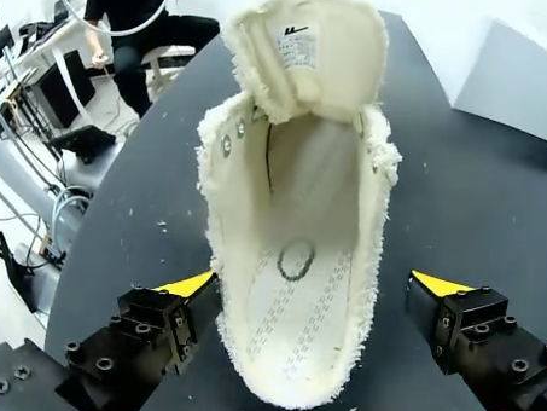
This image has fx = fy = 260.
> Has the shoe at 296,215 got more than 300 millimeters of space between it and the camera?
No
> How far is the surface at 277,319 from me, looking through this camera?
14.3 centimeters
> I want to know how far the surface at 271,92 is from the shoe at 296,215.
8.7 centimeters
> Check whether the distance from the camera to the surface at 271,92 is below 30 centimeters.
Yes
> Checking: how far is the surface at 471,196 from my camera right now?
19.1 centimeters
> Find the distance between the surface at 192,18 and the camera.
103.6 centimeters
